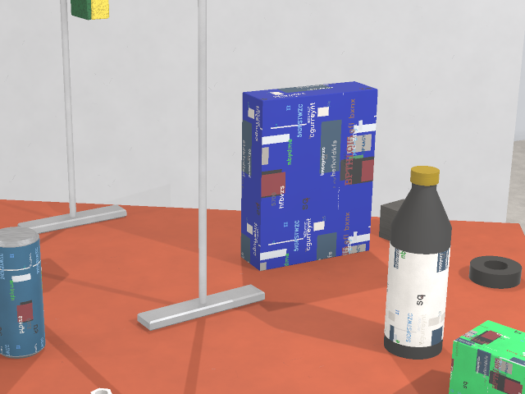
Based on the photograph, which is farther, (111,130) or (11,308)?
(111,130)

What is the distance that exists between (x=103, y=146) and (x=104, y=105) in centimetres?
7.3

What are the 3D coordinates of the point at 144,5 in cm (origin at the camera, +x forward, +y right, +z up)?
(164.6, -19.4, 31.6)

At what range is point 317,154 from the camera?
1303mm

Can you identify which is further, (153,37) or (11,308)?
(153,37)

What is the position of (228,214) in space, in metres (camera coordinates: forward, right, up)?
(1.524, -0.052, -0.027)

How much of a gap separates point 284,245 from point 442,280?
30.4 cm

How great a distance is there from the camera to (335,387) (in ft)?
3.355

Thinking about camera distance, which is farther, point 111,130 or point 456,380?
point 111,130

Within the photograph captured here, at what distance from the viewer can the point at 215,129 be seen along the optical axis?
1.700 meters

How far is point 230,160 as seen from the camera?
1.715 meters

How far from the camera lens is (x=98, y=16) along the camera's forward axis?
1324mm

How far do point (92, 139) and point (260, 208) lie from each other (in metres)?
0.541

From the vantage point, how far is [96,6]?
131.8 centimetres

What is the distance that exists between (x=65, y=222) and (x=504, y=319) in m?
0.643

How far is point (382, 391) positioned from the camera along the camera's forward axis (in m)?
1.015

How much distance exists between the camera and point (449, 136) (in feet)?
5.468
